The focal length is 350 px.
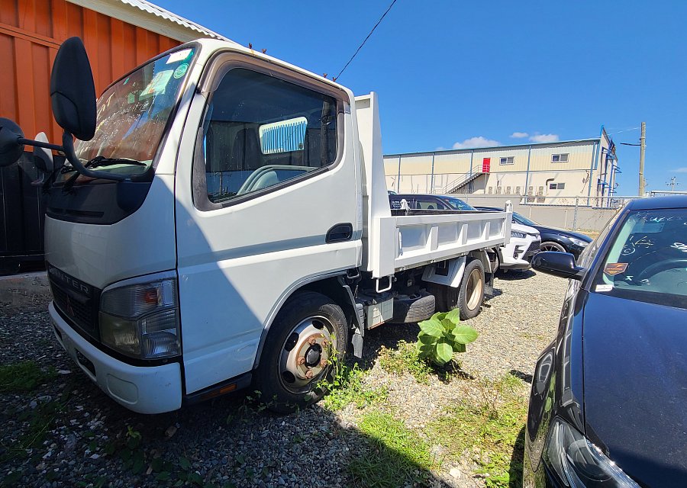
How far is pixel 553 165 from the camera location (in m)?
32.6

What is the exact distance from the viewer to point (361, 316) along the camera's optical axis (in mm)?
2986

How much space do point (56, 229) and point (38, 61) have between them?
15.8 feet

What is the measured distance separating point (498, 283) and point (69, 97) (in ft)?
25.9

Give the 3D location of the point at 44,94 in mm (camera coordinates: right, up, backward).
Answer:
(-4532, 2263, -5344)

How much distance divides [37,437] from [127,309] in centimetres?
130

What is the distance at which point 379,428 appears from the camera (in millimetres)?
2521

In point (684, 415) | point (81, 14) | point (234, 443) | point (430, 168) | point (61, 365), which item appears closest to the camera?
point (684, 415)

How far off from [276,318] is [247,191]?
2.85ft

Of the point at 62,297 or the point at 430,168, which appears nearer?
the point at 62,297

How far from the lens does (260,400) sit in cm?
238

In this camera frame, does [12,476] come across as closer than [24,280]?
Yes

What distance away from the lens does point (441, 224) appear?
13.0ft

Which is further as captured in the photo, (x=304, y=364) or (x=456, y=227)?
(x=456, y=227)

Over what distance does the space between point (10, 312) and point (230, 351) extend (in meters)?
3.86

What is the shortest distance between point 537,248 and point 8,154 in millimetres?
9148

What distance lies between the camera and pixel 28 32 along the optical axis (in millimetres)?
5094

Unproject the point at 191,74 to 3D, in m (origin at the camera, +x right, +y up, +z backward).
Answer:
(-0.84, 0.94, -1.95)

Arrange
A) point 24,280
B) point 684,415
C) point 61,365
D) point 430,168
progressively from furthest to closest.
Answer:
point 430,168, point 24,280, point 61,365, point 684,415

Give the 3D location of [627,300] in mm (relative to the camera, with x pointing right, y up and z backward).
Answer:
(1600, -320, -1983)

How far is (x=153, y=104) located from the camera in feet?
6.88

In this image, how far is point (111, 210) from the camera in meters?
1.77

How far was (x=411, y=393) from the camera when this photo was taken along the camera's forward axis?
3.02 metres
